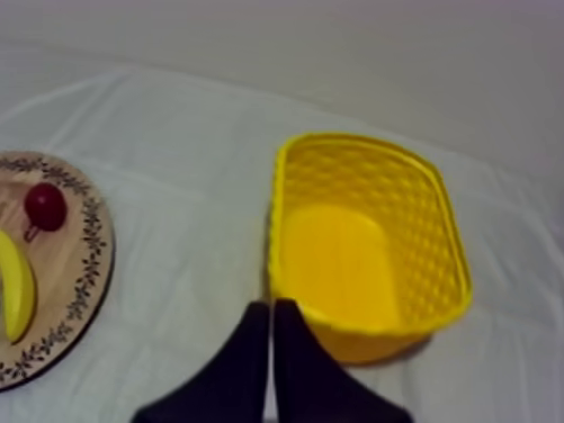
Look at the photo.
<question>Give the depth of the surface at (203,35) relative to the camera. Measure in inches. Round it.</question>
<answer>23</answer>
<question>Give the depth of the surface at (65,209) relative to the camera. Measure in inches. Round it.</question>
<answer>17</answer>
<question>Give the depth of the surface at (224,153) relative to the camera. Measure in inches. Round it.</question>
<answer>21</answer>
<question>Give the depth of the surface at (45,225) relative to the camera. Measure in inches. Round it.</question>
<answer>16</answer>
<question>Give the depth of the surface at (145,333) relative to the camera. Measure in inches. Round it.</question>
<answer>15</answer>
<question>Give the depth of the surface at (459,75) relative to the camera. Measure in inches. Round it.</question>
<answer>21</answer>
